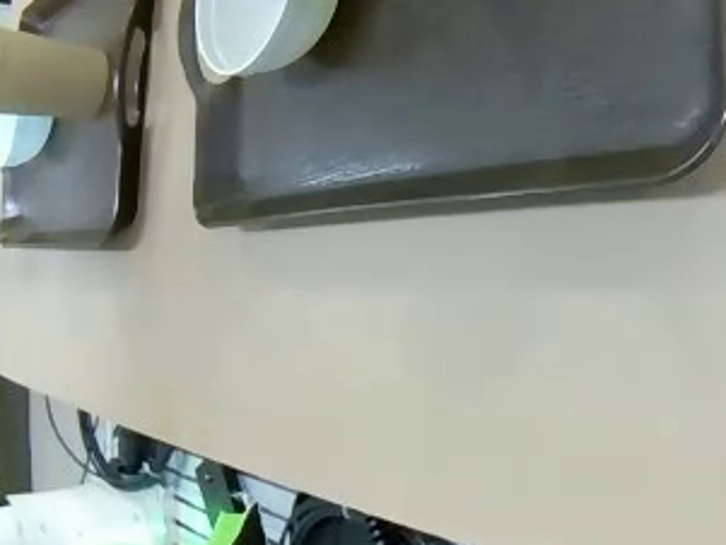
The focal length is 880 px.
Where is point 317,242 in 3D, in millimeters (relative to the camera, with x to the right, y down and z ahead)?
(-27, -17, 505)

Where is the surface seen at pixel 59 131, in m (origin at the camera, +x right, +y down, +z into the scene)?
(-0.318, -0.145, 0.870)

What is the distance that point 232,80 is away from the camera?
1.879 feet

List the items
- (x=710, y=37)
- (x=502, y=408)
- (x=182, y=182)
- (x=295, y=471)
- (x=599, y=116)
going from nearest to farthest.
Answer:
(x=710, y=37)
(x=599, y=116)
(x=502, y=408)
(x=295, y=471)
(x=182, y=182)

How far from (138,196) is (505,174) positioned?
0.411 m

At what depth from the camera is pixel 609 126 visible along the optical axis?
0.342 meters

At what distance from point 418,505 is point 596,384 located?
130 mm

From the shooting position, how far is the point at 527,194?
380 millimetres

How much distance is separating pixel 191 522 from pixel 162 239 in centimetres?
40.9

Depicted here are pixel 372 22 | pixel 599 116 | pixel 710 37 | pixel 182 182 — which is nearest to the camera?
pixel 710 37

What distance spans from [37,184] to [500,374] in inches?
27.37

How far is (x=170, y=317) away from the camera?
65.7cm

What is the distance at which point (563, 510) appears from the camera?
1.187 ft

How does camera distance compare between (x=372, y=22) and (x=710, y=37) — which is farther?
(x=372, y=22)

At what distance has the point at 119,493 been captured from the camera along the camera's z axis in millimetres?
1020

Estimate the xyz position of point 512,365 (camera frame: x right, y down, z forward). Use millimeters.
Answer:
(67, 42, 387)

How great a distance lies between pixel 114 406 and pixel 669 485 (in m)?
0.544

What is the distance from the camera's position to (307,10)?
1.480 feet

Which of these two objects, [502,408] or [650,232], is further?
[502,408]

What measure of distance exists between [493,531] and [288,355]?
0.604ft

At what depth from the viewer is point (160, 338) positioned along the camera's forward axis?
67.0 centimetres

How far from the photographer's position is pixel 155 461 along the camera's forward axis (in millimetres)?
987

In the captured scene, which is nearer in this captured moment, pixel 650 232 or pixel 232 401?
pixel 650 232
